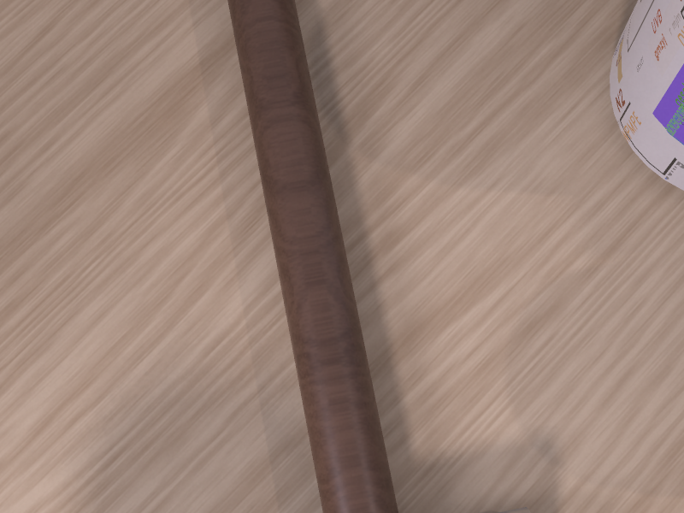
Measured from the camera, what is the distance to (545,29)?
443 mm

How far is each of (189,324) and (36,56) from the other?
0.124 m

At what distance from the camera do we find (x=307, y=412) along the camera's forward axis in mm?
390

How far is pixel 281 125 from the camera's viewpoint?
1.343 feet

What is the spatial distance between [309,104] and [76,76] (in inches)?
3.78

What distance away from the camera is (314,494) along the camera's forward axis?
0.401 metres

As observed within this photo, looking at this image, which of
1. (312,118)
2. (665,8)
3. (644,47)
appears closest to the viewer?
(665,8)

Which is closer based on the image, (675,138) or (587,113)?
(675,138)

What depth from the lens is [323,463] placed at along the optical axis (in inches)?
15.07

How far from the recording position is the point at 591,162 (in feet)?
1.408

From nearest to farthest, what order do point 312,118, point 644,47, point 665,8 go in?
point 665,8
point 644,47
point 312,118

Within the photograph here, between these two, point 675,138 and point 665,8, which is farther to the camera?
point 675,138

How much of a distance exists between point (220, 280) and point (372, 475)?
0.094 m

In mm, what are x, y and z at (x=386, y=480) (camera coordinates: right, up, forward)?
(15, -75, 383)

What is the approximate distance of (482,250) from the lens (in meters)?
0.422

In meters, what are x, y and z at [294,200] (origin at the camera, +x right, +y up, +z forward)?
(-0.017, 0.020, 0.402)

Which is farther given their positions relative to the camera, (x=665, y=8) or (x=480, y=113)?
(x=480, y=113)

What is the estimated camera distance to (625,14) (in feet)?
1.457

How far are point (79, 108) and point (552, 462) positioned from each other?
0.723 feet

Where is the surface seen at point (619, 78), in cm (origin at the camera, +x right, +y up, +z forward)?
(10.0, 6.4, 41.3)

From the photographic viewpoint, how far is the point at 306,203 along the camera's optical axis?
0.402 metres

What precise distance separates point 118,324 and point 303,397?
0.253 ft

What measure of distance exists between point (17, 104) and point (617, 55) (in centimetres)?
22.7
